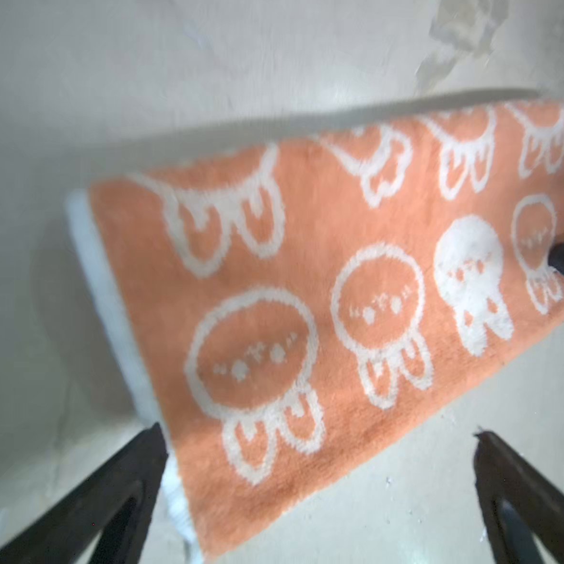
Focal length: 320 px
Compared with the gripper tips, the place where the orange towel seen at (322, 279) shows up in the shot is higher.
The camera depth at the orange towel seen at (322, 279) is 138 mm.
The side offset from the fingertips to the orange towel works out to 2 mm to the right.
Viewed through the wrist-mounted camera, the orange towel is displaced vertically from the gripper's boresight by 22 mm up.
